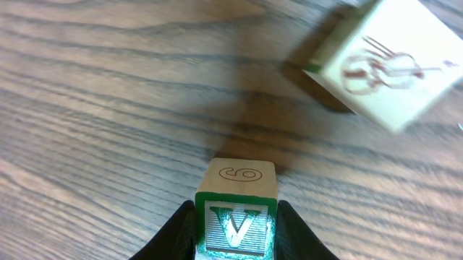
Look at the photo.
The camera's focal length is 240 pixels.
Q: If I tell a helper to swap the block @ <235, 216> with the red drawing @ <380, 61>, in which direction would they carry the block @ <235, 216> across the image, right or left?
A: right
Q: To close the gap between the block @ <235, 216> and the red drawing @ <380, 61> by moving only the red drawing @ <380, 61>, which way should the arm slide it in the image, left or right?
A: left
